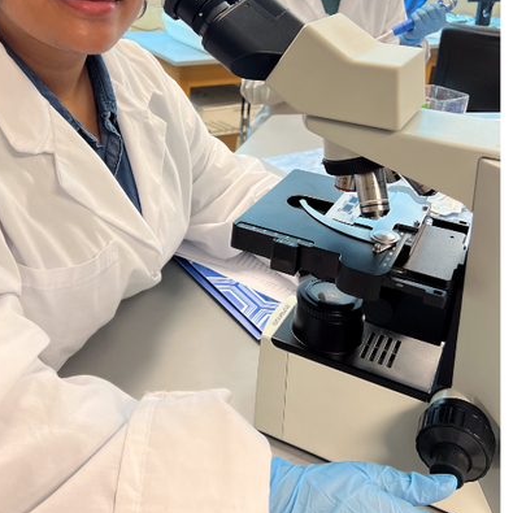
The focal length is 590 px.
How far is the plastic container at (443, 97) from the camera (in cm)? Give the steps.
Opposite edges: (425, 95), (468, 102)
Physical size ≈ 8.8 cm
Size in the image = √((468 - 425)² + (102 - 95)²) = 44 px
Depth = focal length × physical size / size in the image = 590 × 8.8 / 44 = 118.0 cm
